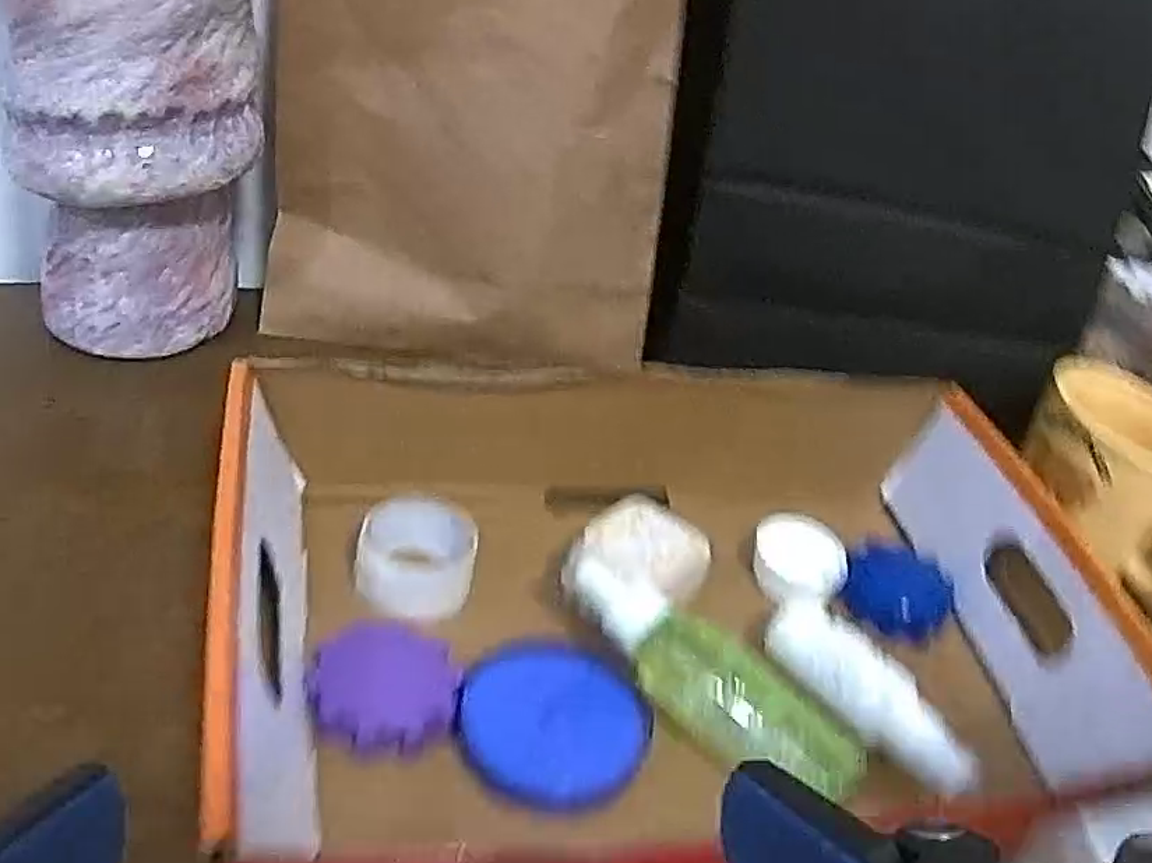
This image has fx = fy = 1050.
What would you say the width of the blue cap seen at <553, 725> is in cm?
About 6.6 cm
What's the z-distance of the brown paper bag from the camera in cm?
About 46.9 cm
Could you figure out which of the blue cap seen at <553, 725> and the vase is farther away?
The vase
